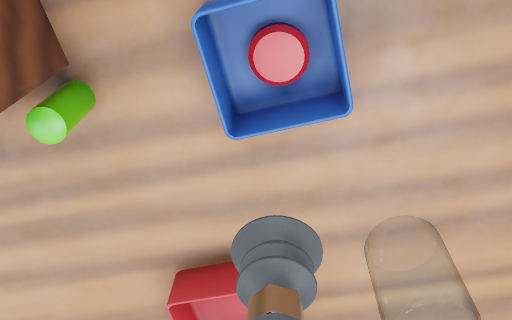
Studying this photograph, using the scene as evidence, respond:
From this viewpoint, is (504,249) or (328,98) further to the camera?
(504,249)

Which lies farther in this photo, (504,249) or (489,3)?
(504,249)

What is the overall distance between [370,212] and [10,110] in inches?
12.29

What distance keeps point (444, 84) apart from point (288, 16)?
0.419 ft

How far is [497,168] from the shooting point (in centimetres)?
36.7

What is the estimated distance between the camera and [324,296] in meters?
0.443

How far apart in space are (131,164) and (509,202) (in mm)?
323

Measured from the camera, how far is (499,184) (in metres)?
0.374

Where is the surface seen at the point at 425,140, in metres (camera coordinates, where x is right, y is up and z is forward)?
(0.135, 0.016, 0.358)

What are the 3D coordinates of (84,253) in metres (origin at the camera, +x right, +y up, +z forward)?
(-0.165, -0.090, 0.431)

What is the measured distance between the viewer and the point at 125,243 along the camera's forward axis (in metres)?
0.423

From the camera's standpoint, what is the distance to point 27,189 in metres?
0.399

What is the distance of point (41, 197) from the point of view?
15.83 inches

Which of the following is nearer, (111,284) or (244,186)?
(244,186)

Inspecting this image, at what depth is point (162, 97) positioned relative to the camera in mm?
351

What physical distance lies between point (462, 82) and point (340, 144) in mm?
101

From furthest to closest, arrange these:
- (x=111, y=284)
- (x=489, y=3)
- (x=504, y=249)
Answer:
1. (x=111, y=284)
2. (x=504, y=249)
3. (x=489, y=3)

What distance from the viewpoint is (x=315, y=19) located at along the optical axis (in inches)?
12.39

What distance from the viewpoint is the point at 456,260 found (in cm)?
41.4

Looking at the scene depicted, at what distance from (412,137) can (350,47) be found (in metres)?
0.090

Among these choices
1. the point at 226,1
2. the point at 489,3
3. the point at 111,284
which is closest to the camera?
the point at 226,1

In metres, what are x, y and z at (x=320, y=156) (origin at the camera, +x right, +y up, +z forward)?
(0.053, 0.003, 0.369)

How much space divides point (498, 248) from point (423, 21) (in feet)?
0.732
